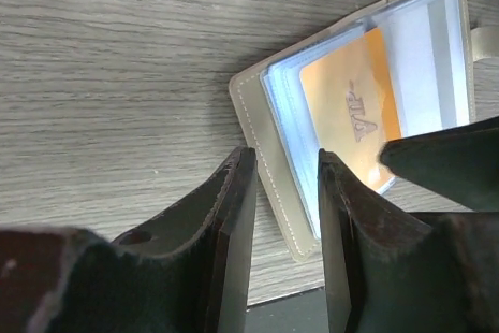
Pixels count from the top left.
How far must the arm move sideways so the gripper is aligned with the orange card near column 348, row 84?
right by 3.0 cm
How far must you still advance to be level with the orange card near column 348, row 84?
6.0 cm
